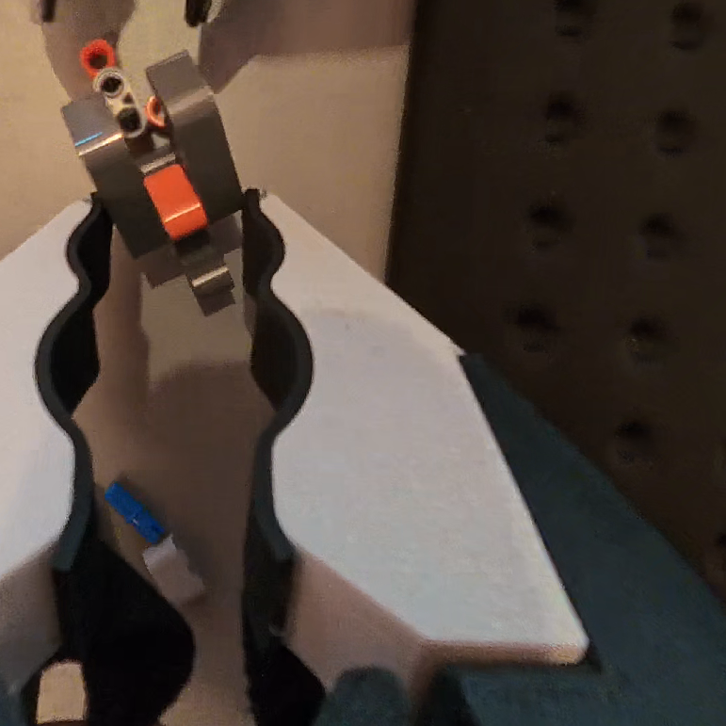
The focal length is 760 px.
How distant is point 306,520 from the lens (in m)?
0.076

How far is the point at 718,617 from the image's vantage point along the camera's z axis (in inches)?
3.03

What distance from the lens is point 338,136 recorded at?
0.174 meters

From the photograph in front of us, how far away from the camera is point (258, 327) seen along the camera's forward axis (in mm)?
104

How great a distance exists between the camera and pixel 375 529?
3.02 inches

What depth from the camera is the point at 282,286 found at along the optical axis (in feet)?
0.347

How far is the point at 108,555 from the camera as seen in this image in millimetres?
178

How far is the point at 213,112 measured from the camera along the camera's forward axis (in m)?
0.117
